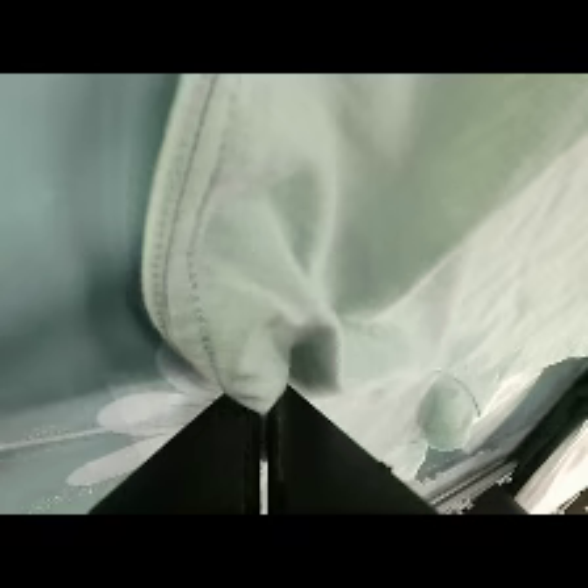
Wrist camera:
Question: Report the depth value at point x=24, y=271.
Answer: Approx. 10.6 centimetres

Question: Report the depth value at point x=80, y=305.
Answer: Approx. 11.8 centimetres

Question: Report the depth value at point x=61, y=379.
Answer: Approx. 12.8 centimetres

